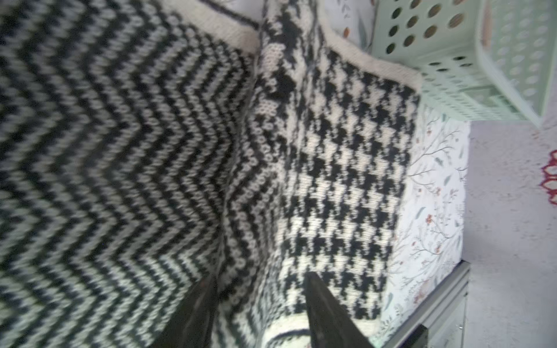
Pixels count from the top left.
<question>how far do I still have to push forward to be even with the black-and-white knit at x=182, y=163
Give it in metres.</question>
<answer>approximately 0.042 m</answer>
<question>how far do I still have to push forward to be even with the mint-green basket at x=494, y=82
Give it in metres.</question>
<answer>approximately 0.112 m</answer>
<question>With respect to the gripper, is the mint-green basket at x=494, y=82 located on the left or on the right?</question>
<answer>right</answer>
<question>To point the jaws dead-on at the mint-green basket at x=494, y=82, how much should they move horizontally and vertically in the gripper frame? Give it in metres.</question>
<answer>0.189 m right / 0.077 m up</answer>
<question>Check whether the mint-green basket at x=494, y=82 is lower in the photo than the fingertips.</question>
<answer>no</answer>
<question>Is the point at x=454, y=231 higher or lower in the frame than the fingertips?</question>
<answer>higher</answer>
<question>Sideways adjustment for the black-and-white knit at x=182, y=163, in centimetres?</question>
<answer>4.8 cm left</answer>
